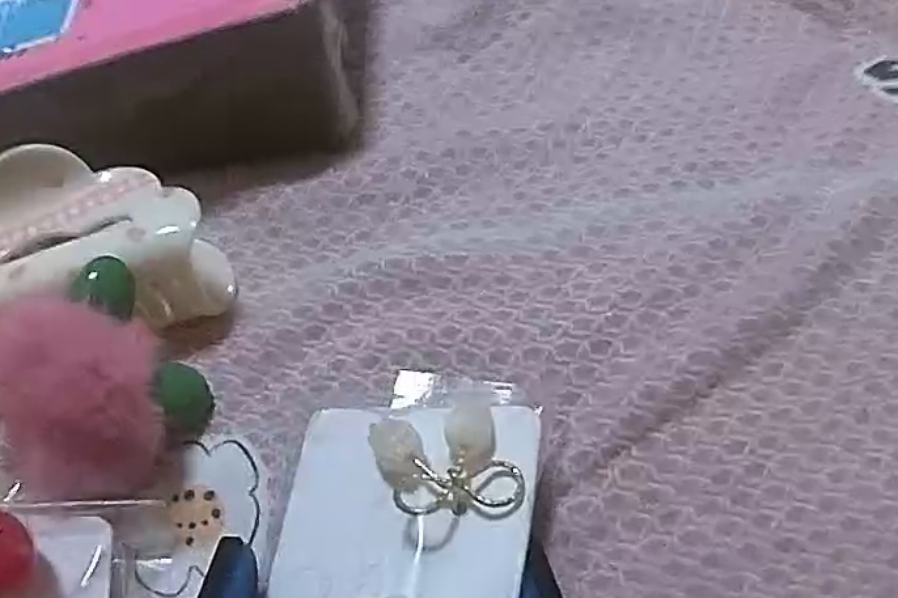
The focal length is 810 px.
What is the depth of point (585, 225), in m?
0.153
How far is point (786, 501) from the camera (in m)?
0.116
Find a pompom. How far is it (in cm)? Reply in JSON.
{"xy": [70, 374], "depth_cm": 13.1}
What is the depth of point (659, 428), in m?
0.128
